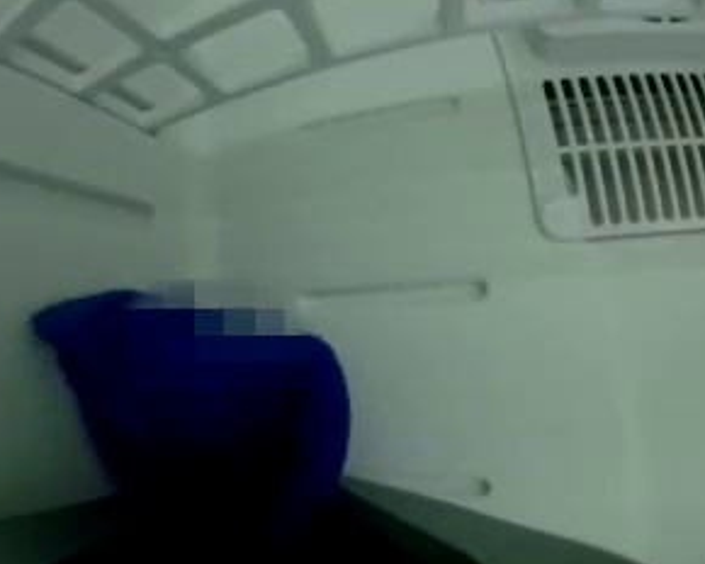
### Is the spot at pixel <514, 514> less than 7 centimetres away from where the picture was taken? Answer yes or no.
No

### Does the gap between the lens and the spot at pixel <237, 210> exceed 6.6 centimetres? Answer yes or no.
Yes

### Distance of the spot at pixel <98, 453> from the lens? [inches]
3.5 inches

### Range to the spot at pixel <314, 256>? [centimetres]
12.1 centimetres

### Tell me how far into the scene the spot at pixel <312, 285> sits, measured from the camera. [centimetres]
12.1 centimetres

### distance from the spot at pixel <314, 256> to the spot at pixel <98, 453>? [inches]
3.8 inches

